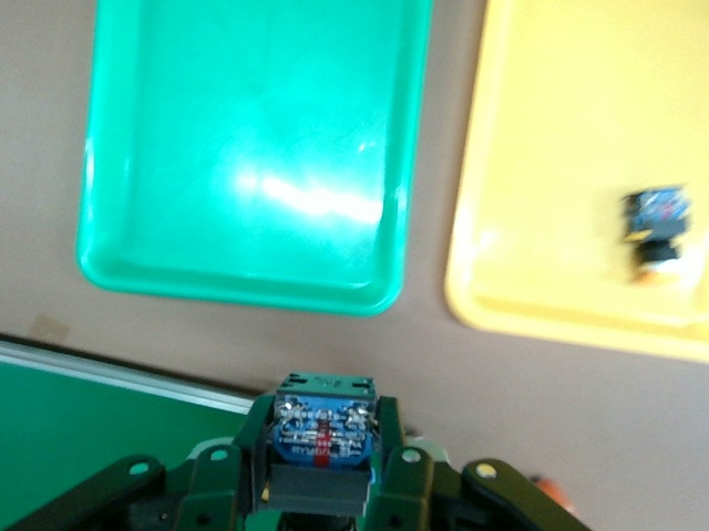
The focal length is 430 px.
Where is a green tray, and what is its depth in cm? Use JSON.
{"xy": [255, 122], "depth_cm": 35.2}
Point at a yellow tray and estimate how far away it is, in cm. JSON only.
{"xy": [589, 115], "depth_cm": 36.0}
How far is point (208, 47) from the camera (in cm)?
34.8
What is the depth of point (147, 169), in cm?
35.0
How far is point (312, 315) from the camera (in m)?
0.36
